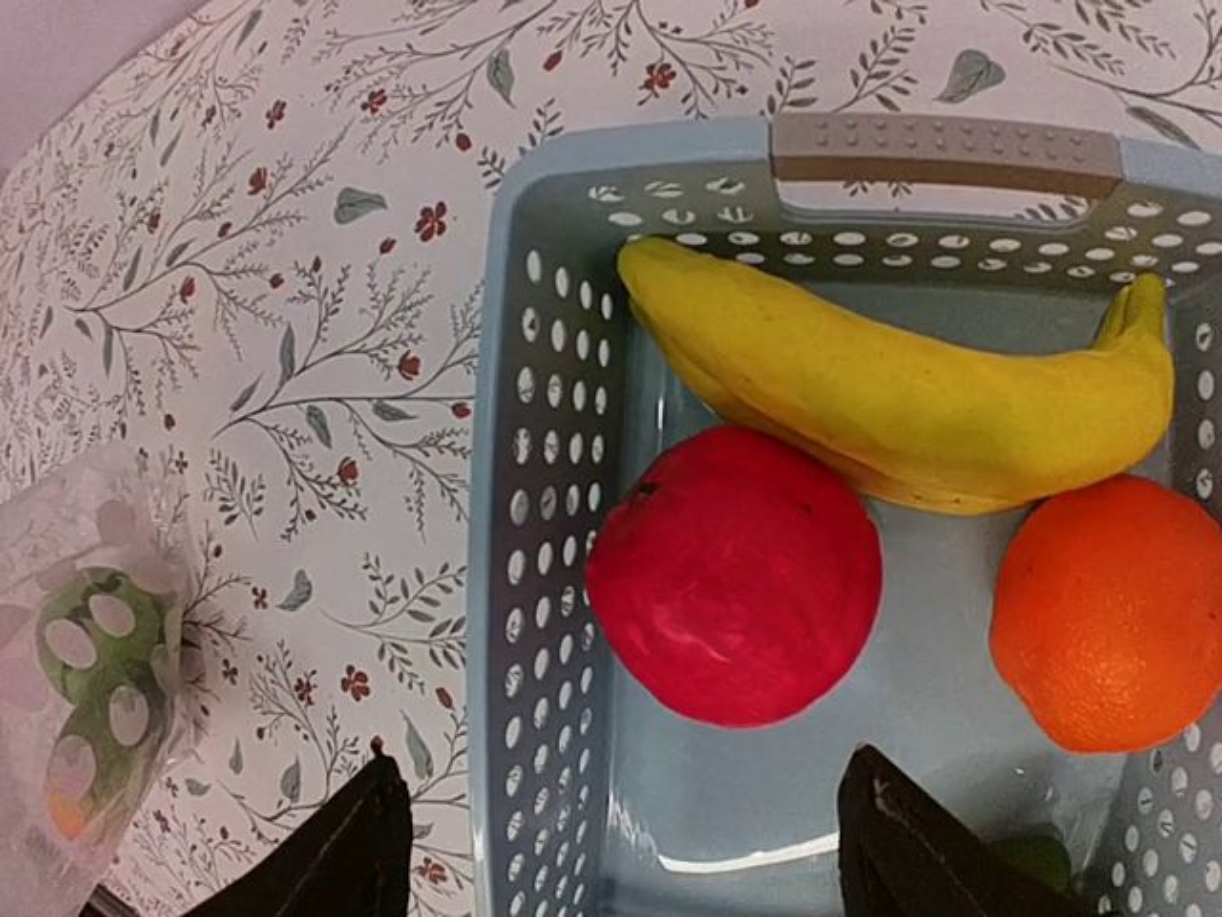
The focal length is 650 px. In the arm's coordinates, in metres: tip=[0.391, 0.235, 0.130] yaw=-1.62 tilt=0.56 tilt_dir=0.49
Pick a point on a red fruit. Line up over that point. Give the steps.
Red fruit: pixel (736, 568)
Spot straight below the gripper: (691, 688)
Error right in the image ≈ 0.012 m
Error up in the image ≈ 0.029 m
Image right, in the arm's axes = (cos(yaw), sin(yaw)) = (cos(-1.62), sin(-1.62)) = (-0.049, -0.999)
Image up, in the arm's axes = (-sin(yaw), cos(yaw)) = (0.999, -0.049)
Move = error right * image right + error up * image up = 0.012 * (-0.049, -0.999) + 0.029 * (0.999, -0.049) = (0.028, -0.013) m
Goal = tip + move = (0.391, 0.235) + (0.028, -0.013) = (0.419, 0.222) m
Length of the move = sqrt(0.028^2 + (-0.013)^2) = 0.031 m
Lined up before moving (within 0.02 m)? 0.031 >= 0.02, so no
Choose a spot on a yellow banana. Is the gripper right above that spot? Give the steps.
Yellow banana: pixel (936, 425)
Spot straight below the gripper: (691, 688)
Error right in the image ≈ 0.056 m
Error up in the image ≈ 0.058 m
Image right, in the arm's axes = (cos(yaw), sin(yaw)) = (cos(-1.62), sin(-1.62)) = (-0.049, -0.999)
Image up, in the arm's axes = (-sin(yaw), cos(yaw)) = (0.999, -0.049)
Move = error right * image right + error up * image up = 0.056 * (-0.049, -0.999) + 0.058 * (0.999, -0.049) = (0.055, -0.059) m
Goal = tip + move = (0.391, 0.235) + (0.055, -0.059) = (0.446, 0.176) m
Length of the move = sqrt(0.055^2 + (-0.059)^2) = 0.081 m
Lined up (within 0.02 m)? 0.081 >= 0.02, so no
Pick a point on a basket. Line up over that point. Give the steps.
Basket: pixel (613, 807)
Spot straight below the gripper: (691, 688)
Error right in the image ≈ -0.043 m
Error up in the image ≈ -0.074 m
Image right, in the arm's axes = (cos(yaw), sin(yaw)) = (cos(-1.62), sin(-1.62)) = (-0.049, -0.999)
Image up, in the arm's axes = (-sin(yaw), cos(yaw)) = (0.999, -0.049)
Move = error right * image right + error up * image up = -0.043 * (-0.049, -0.999) + (-0.074) * (0.999, -0.049) = (-0.072, 0.047) m
Goal = tip + move = (0.391, 0.235) + (-0.072, 0.047) = (0.319, 0.282) m
Length of the move = sqrt((-0.072)^2 + 0.047^2) = 0.086 m
Lined up before moving (within 0.02 m)? 0.086 >= 0.02, so no
